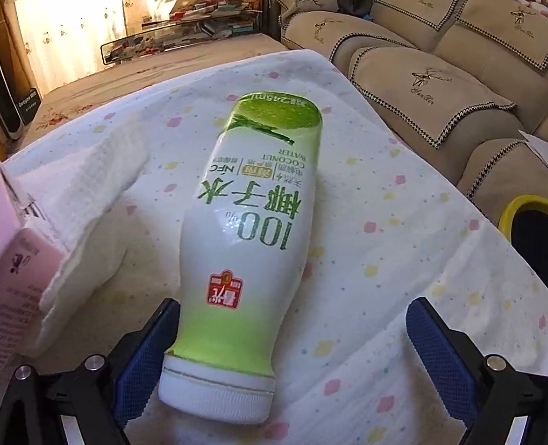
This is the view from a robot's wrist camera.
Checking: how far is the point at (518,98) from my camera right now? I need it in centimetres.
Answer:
85.7
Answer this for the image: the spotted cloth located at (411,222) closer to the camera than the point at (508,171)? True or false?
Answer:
True
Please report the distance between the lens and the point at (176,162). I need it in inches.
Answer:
7.0
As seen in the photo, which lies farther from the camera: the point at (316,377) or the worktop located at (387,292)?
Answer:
worktop located at (387,292)
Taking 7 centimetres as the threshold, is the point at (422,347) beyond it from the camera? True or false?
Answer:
True
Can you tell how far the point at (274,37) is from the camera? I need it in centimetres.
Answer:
181.4
